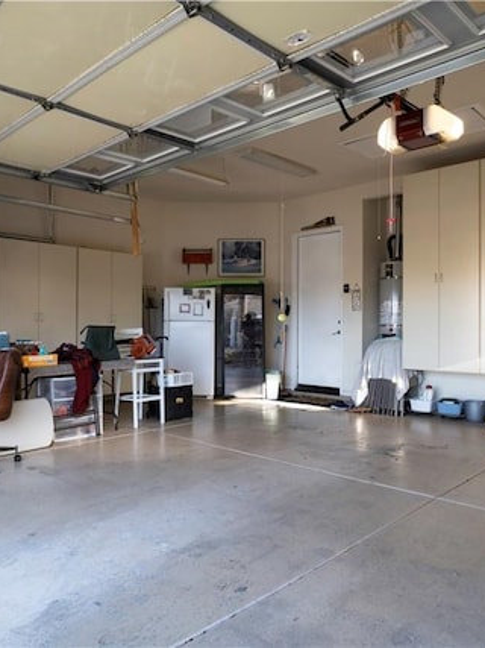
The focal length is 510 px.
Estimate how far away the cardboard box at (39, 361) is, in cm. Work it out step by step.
Edge pixels: (21, 362), (58, 359)
Actual size: about 33.2 cm
Size in pixels = sqrt((58 - 21)^2 + (362 - 359)^2) = 37 px
Depth = focal length * actual size / size in pixels = 510 * 33.2 / 37 = 457.6 cm
